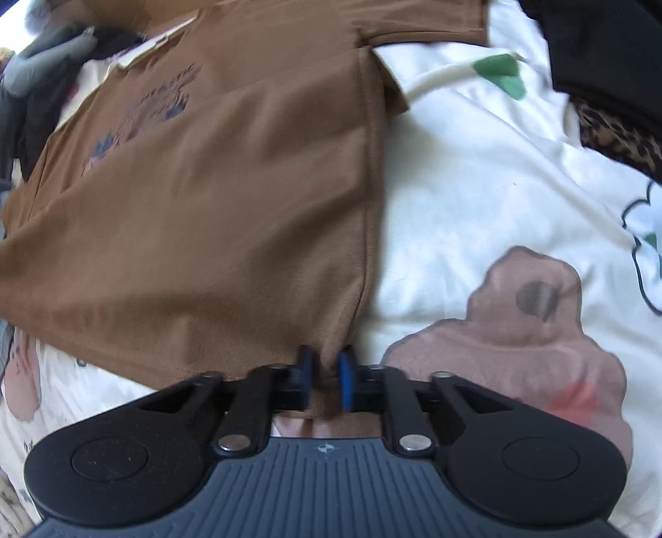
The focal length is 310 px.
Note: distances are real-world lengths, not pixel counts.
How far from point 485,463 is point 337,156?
14.8 centimetres

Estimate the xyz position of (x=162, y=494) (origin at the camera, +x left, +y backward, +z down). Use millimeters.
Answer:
(29, -38, 37)

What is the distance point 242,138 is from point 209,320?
10.4 centimetres

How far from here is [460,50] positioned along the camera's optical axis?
0.195m

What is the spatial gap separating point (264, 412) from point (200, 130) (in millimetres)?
171

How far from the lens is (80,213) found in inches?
7.08

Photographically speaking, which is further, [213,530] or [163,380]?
[163,380]

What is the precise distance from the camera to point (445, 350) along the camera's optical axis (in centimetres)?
15.1

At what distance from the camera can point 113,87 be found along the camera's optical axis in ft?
1.093

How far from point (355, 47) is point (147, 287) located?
25.5 centimetres

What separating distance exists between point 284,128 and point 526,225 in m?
0.151

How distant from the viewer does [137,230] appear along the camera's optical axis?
0.168 meters

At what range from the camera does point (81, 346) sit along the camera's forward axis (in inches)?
6.66

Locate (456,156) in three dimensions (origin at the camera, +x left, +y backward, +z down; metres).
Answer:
(-0.083, -0.177, -0.082)

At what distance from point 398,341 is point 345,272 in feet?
0.154

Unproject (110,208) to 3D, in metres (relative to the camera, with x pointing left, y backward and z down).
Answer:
(0.157, -0.176, -0.053)

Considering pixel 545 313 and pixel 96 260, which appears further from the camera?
pixel 96 260

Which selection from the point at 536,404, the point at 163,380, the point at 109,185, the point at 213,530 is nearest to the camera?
the point at 213,530

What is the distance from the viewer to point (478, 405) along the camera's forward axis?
0.237ft

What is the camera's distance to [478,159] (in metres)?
0.172

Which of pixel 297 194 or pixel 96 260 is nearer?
pixel 297 194

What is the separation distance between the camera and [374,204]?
0.158 metres

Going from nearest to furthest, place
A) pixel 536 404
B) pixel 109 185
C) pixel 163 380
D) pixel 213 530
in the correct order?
pixel 213 530 < pixel 536 404 < pixel 163 380 < pixel 109 185
